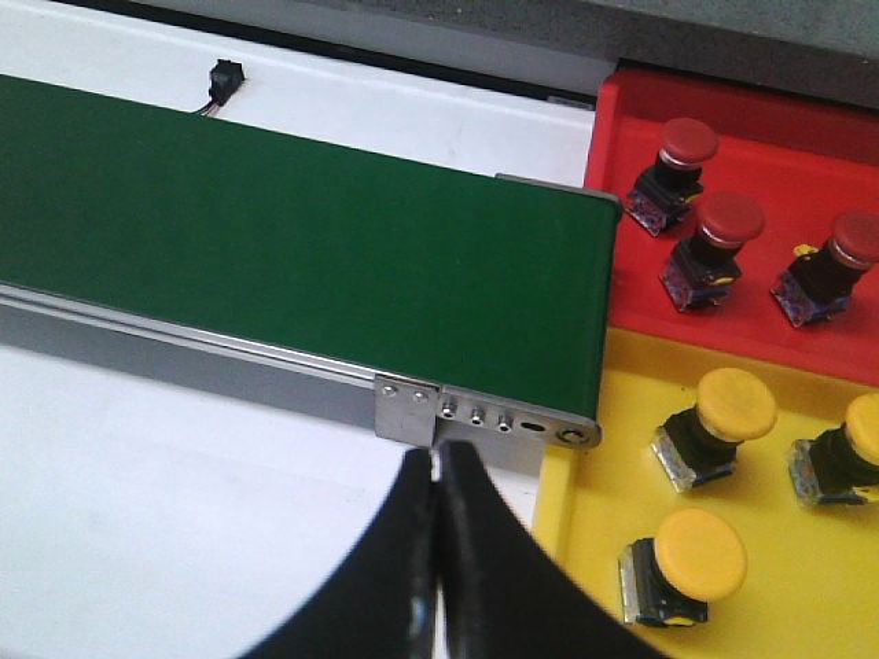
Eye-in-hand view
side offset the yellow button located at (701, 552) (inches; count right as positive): 4
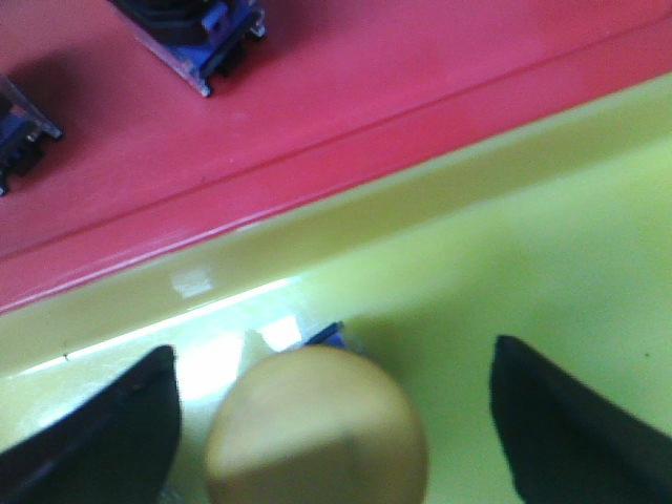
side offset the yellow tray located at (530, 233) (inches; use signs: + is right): 2
